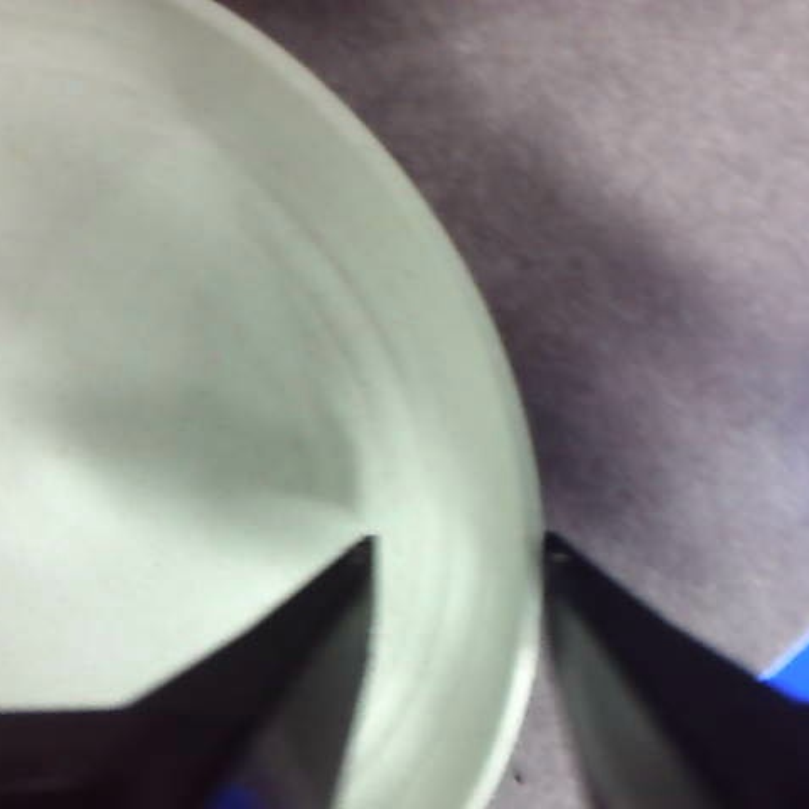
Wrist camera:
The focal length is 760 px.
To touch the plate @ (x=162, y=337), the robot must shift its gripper 2.2 inches to the left, 1.3 inches up and 1.1 inches forward.
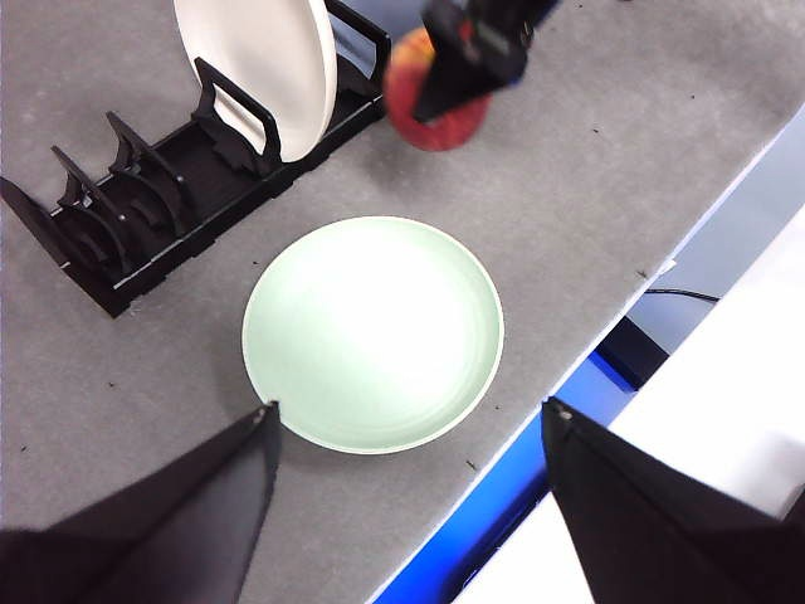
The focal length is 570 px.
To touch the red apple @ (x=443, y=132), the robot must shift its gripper 1.0 inches to the right, 1.5 inches up and 14.5 inches forward.
